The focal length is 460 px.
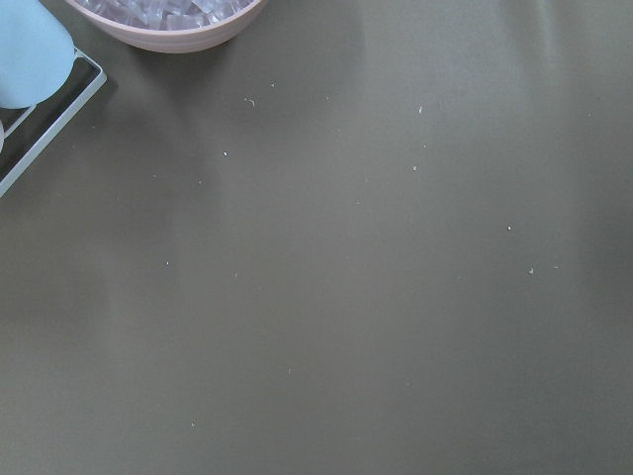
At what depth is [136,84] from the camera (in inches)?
16.05

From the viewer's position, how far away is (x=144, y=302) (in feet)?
1.290

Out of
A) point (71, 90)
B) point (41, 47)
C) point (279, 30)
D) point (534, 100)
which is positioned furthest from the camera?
point (534, 100)

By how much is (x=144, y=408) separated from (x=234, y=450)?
0.085m

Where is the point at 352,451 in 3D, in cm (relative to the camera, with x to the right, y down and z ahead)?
(3.2, 19.0, 41.4)

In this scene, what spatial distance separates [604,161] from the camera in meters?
0.488

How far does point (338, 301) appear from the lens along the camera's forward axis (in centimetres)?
42.3

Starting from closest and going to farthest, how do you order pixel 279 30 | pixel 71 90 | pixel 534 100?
pixel 71 90, pixel 279 30, pixel 534 100

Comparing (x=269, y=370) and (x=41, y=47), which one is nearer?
(x=41, y=47)

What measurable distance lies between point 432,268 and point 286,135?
0.188 metres

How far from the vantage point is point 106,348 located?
15.13 inches

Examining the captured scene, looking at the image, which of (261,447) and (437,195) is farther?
(437,195)

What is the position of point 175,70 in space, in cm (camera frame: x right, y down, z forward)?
(-12.8, -15.3, 41.5)

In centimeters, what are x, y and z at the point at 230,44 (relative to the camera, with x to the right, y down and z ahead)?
(-8.0, -18.2, 42.6)

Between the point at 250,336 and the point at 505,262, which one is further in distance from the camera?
the point at 505,262

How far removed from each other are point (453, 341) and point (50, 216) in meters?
0.377

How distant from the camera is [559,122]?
482mm

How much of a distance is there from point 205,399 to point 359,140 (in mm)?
273

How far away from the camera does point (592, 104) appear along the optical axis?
1.612 ft

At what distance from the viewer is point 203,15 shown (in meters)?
0.377

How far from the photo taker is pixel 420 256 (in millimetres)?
441

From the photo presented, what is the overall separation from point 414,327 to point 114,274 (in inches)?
10.76

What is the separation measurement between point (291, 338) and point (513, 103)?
328 mm
